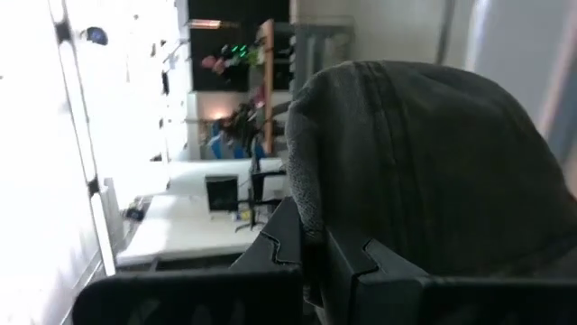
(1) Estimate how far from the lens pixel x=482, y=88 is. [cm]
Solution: 14.7
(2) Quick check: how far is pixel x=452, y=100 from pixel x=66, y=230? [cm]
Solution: 412.7
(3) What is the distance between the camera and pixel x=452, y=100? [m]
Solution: 0.136
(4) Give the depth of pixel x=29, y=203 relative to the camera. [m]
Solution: 2.618
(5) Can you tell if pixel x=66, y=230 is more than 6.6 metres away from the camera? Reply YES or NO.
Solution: NO
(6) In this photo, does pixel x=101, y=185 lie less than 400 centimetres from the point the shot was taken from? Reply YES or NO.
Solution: YES
